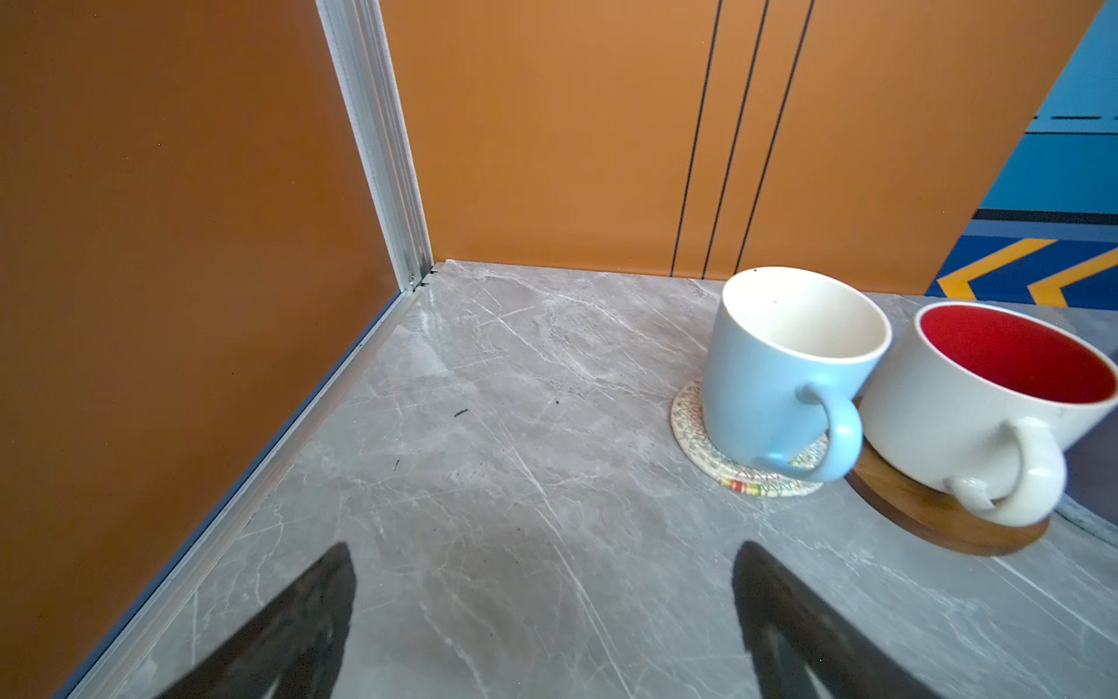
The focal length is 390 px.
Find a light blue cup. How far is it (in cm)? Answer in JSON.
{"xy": [781, 364], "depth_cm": 19.6}
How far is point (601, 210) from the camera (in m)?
0.461
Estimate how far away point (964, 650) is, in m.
0.193
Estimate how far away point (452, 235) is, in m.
0.520
